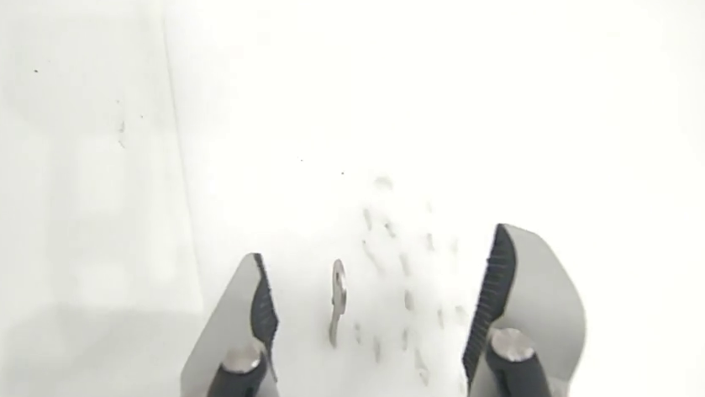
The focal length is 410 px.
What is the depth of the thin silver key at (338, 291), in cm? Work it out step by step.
Physical size ~ 3.2 cm
Opposite edges: (336, 346), (340, 260)
Size in the image = sqrt((340 - 336)**2 + (346 - 260)**2) = 86 px
Distance from the camera = focal length * physical size / size in the image = 410 * 3.2 / 86 = 15.3 cm
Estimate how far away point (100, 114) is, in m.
0.140
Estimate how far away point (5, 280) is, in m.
0.123
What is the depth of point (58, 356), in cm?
12.4
